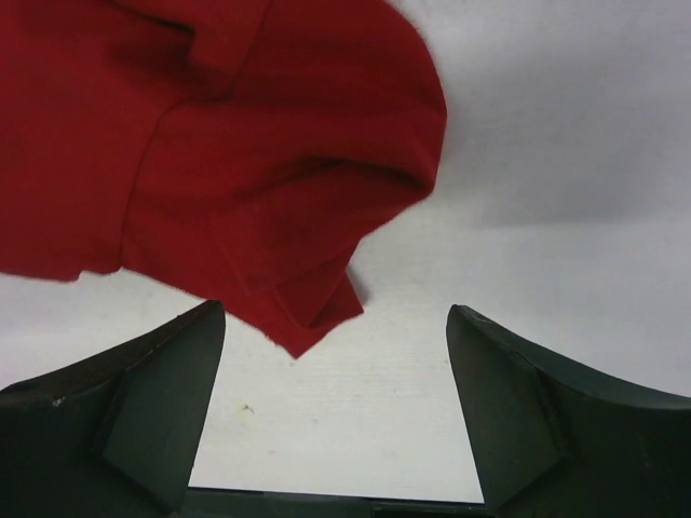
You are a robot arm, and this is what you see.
end effector to the red shirt seen at (238,151) axial (inches) ... 2.4
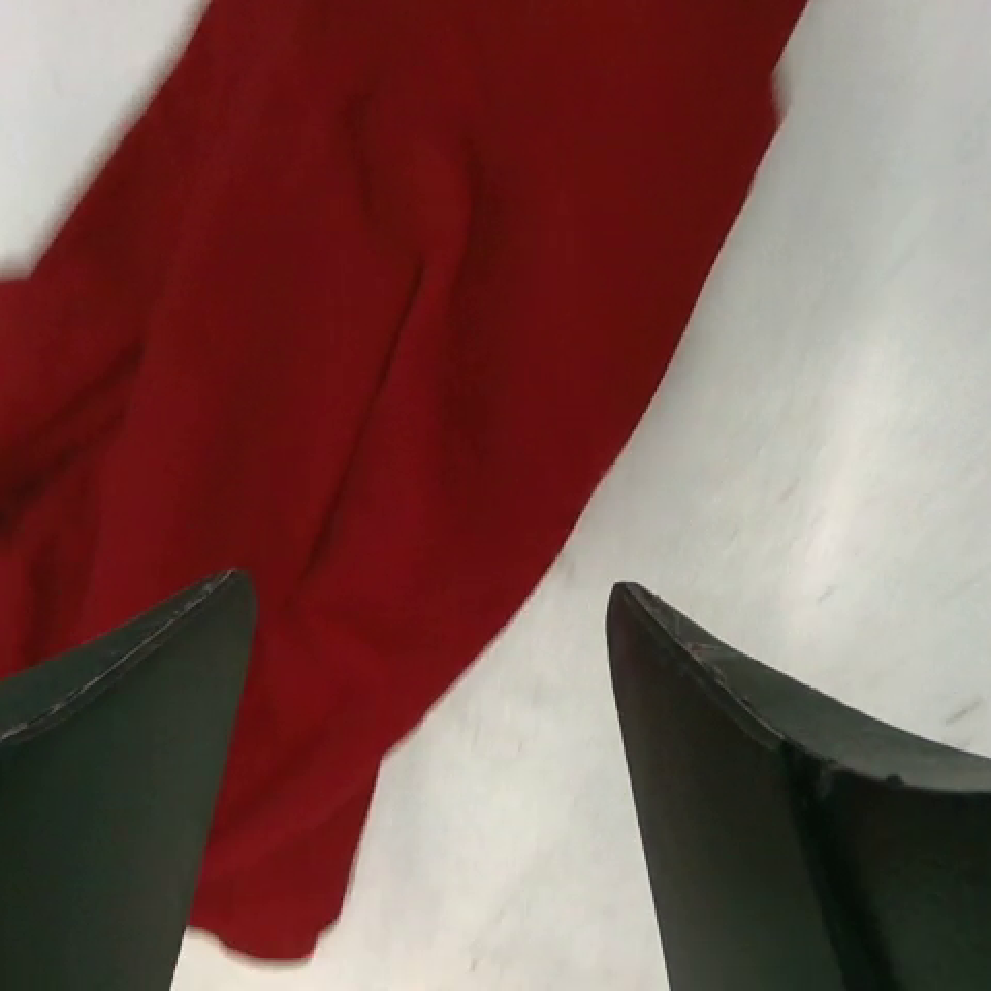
end effector to the red cloth seen at (356,352) axial (inches) ... 5.4
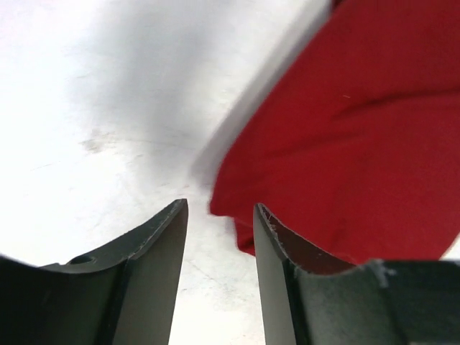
end effector to the red t-shirt seen at (359,137) axial (inches) ... 3.2
